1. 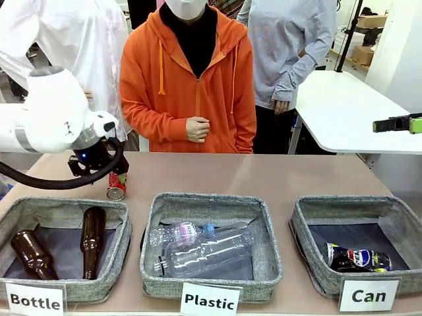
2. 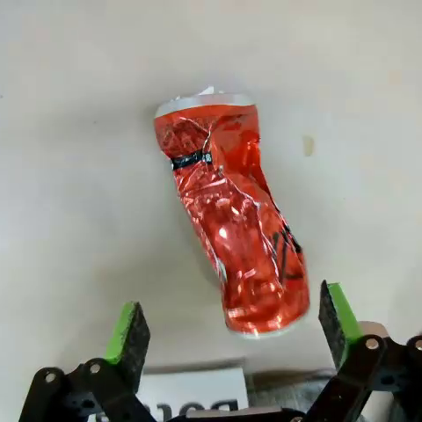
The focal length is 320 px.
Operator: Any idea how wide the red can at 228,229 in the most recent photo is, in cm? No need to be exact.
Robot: 4 cm
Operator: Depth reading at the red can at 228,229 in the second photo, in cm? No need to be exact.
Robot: 16 cm
